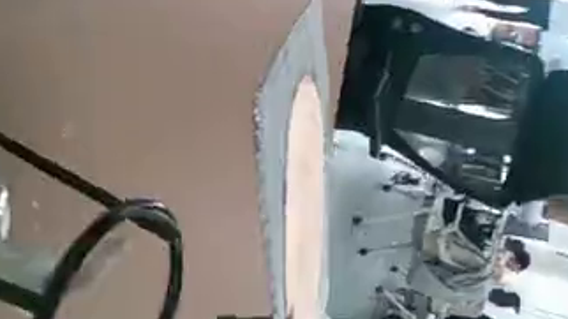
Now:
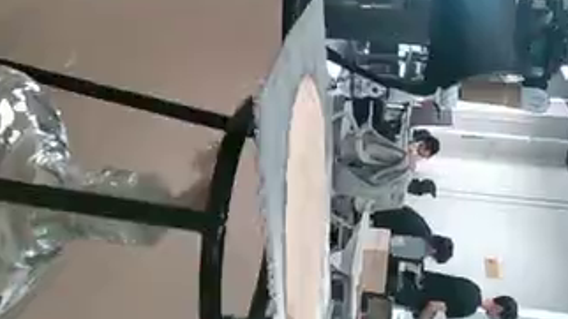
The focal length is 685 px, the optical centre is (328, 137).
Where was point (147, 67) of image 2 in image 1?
[157, 147]
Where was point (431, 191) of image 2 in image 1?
[514, 305]
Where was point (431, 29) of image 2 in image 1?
[516, 142]
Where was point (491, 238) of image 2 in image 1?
out of view
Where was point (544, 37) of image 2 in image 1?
out of view
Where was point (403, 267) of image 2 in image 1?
out of view
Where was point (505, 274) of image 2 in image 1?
out of view
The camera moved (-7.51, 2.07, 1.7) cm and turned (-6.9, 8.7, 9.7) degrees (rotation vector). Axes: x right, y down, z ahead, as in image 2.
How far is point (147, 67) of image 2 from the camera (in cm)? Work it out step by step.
Match in image 1: (157, 147)
Lens distortion: small
Without the rotation = (157, 147) rotated by (6.9, -8.7, -9.7) degrees = (38, 102)
Shift in x = 38 - 147 = -109 px
Pixels from centre = 38 - 328 = -290 px
Depth = (focal length × move right - pixels from centre × move ahead) / shift = (685 × (-7.51) - (-290) × 1.7) / (-109) = (-5144.35 - (-493)) / (-109) = -4651.35 / (-109) = 42.7 cm
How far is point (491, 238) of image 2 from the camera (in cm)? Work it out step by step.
Match in image 1: out of view, so can't triangulate
Depth ≈ 590.8 cm
